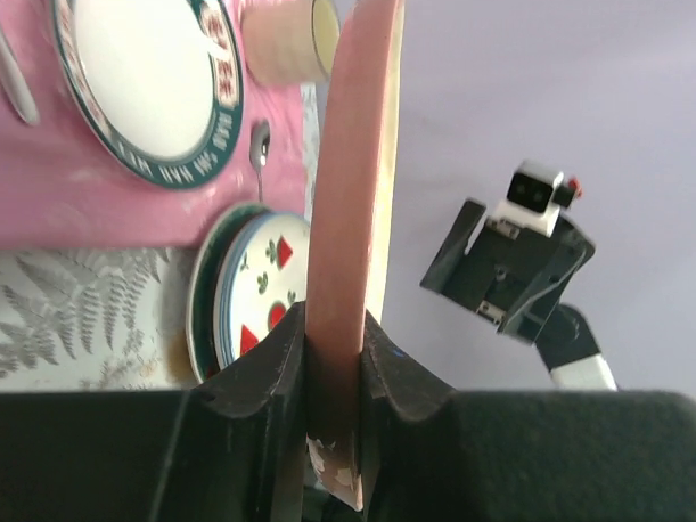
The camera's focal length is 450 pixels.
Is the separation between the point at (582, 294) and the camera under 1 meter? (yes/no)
yes
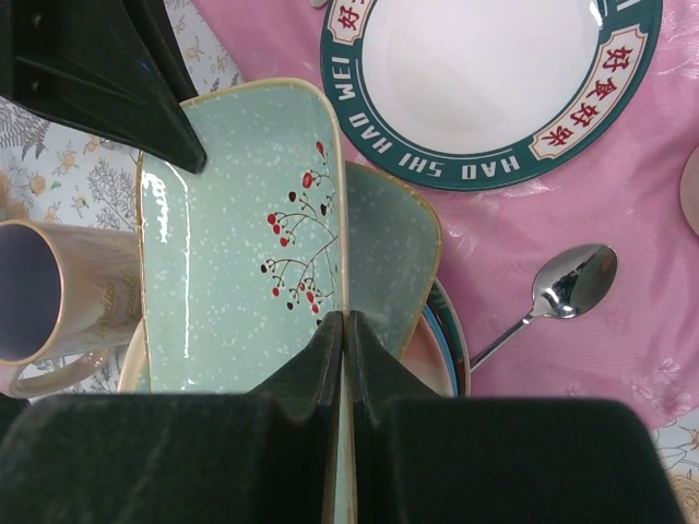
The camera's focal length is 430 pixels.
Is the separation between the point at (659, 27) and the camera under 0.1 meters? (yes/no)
no
